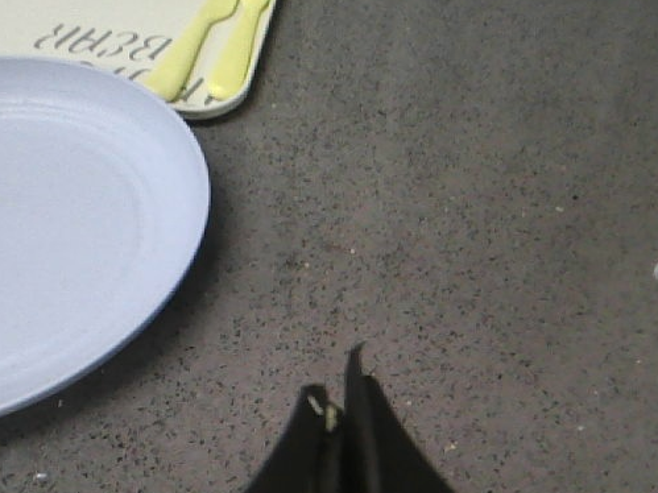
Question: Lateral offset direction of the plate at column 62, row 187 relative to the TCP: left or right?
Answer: left

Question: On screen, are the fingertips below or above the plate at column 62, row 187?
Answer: below

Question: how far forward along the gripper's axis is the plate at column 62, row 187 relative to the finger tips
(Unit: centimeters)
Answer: ~24 centimeters

